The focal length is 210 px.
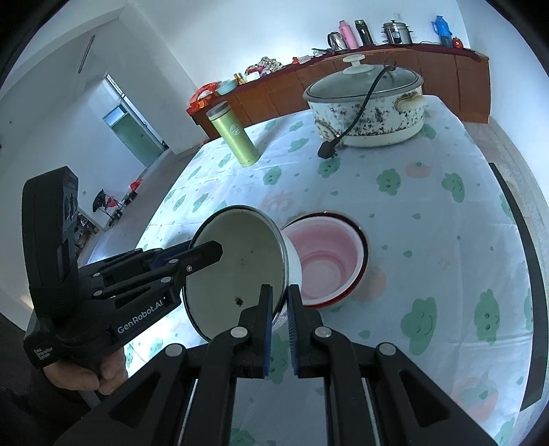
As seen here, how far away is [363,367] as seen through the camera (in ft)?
0.20

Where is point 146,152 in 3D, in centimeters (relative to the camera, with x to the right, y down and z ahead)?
(-388.6, -250.1, 505.8)

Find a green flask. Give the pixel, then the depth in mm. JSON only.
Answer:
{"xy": [237, 137], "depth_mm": 483}

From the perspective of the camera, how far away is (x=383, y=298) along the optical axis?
0.22 metres

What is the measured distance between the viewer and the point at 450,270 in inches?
7.75

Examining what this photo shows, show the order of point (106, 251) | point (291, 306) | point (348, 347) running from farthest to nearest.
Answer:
point (106, 251)
point (291, 306)
point (348, 347)

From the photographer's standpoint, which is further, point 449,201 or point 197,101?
point 197,101

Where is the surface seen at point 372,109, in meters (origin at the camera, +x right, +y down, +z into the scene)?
(0.170, -0.225, 0.296)

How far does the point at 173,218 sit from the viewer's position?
1.894 feet

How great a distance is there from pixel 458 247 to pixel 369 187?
0.18m

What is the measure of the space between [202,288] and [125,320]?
0.09 metres

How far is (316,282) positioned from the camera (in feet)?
0.86

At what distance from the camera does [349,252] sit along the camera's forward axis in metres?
0.24

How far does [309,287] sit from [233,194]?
320 mm

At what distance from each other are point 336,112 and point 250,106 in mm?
2236

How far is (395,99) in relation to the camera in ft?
0.88

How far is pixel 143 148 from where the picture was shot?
4968mm

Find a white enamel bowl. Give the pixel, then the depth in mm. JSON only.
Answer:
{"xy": [237, 270], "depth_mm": 182}

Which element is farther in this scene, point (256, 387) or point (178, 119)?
point (178, 119)
